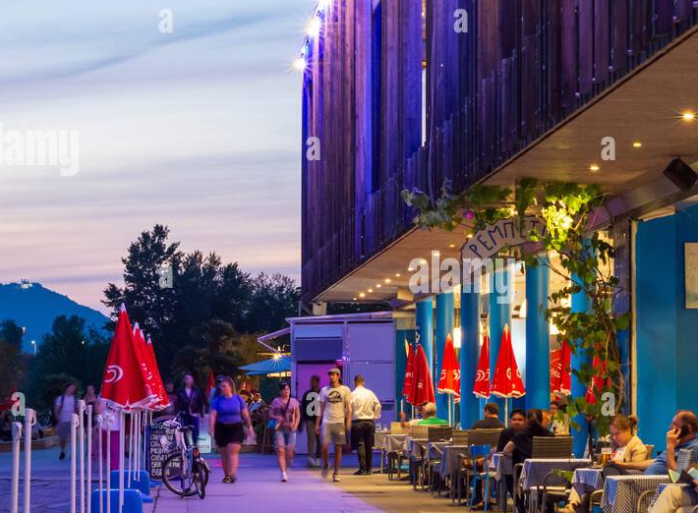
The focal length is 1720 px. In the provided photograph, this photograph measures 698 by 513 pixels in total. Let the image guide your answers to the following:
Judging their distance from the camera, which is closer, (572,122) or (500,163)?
(572,122)

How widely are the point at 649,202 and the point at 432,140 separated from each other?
6462 mm

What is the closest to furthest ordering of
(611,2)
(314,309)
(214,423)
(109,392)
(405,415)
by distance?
1. (611,2)
2. (109,392)
3. (214,423)
4. (405,415)
5. (314,309)

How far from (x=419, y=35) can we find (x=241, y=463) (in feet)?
46.2

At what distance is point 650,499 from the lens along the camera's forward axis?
1383cm

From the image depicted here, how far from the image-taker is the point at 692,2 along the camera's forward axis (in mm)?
10997

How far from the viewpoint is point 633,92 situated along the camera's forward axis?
44.7 ft

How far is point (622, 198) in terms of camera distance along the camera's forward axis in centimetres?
2078

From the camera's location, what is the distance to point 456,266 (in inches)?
1281

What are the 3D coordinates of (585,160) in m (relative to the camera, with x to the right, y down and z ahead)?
(2.48, -1.01, 17.98)

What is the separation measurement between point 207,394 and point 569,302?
127 feet

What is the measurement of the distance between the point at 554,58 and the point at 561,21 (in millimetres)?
460

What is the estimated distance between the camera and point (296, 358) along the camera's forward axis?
3951cm

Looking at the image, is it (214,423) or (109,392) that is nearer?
(109,392)

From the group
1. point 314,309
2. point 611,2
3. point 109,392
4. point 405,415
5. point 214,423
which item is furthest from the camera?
point 314,309

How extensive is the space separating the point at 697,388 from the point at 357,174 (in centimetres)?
1794

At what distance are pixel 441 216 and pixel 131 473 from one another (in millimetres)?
5319

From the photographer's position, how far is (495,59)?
19.9 m

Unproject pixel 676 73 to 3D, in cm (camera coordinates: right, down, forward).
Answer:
(243, -136, 1266)

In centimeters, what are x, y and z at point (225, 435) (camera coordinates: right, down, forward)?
(-207, 301, 2890)

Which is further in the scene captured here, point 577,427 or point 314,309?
point 314,309

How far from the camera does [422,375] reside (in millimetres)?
33663

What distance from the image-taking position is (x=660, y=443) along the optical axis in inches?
812
